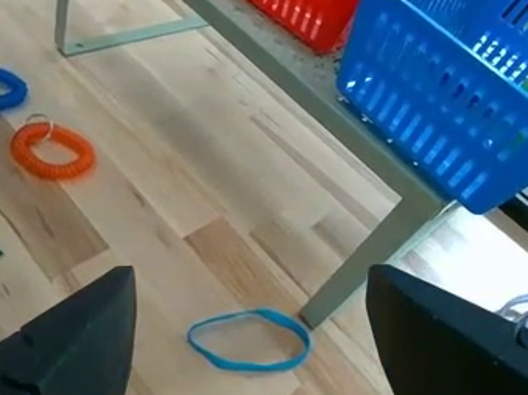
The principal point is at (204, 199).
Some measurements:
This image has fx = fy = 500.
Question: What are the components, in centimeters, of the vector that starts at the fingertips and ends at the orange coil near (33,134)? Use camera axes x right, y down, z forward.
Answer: (-14.0, -6.2, 25.0)

